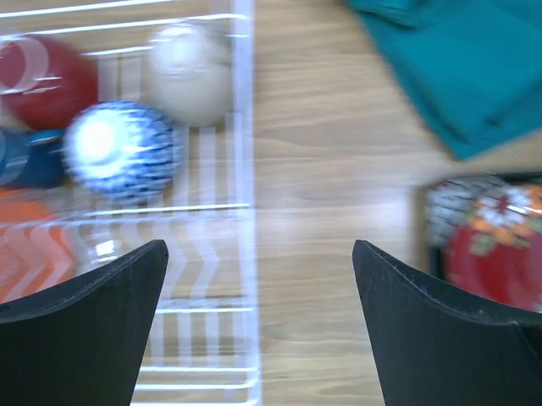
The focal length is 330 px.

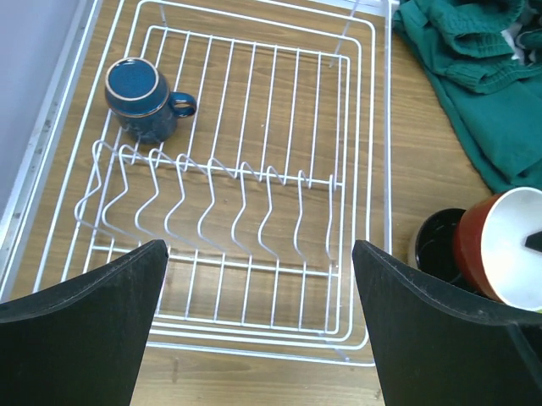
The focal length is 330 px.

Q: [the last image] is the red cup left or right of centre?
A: right
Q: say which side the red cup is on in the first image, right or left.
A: left
